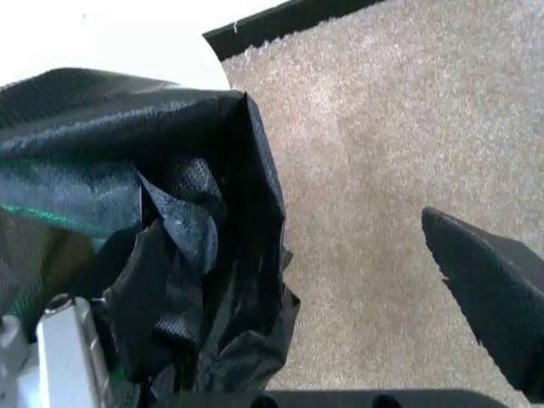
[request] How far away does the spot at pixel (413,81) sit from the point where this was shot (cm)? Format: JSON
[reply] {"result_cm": 45}
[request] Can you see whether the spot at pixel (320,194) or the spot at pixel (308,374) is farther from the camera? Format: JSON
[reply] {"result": "spot at pixel (320,194)"}
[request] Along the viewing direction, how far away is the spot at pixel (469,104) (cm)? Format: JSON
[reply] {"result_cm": 42}
